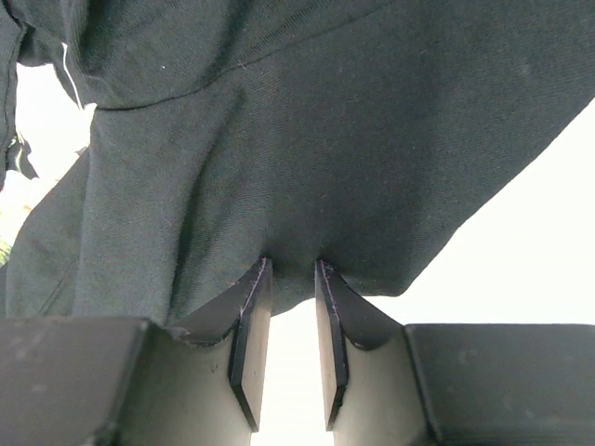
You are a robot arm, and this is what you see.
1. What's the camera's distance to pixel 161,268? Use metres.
0.156 m
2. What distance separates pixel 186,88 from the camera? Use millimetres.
114 mm
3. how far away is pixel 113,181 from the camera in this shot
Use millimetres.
138 mm
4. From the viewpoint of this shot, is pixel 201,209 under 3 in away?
Nope
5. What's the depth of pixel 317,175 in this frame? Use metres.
0.116 m
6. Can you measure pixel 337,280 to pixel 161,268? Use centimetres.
8.2 cm
